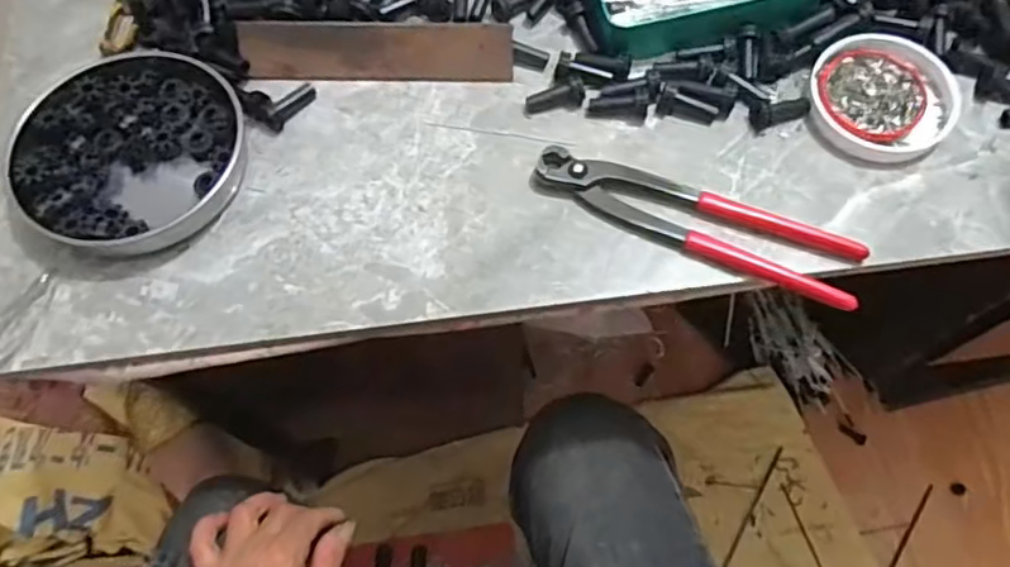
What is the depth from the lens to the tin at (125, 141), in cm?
45.2
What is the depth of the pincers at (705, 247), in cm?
43.3
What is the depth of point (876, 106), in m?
0.450
